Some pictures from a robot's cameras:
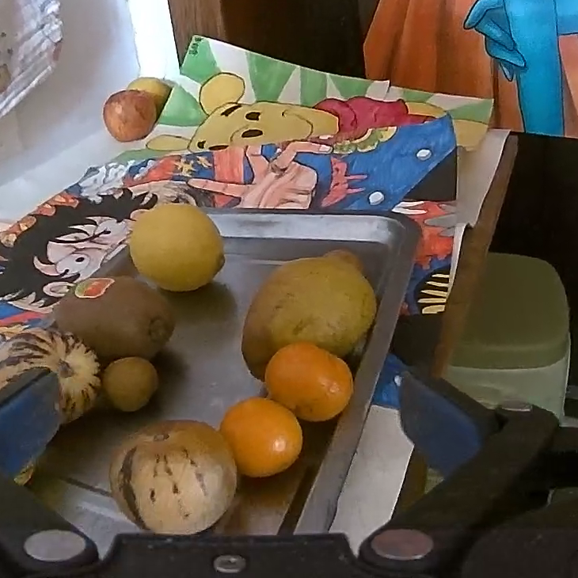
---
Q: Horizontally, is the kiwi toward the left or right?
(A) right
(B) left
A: B
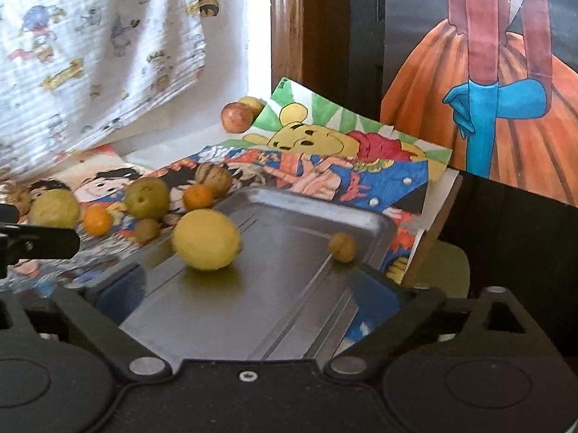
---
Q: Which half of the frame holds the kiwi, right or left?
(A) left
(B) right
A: A
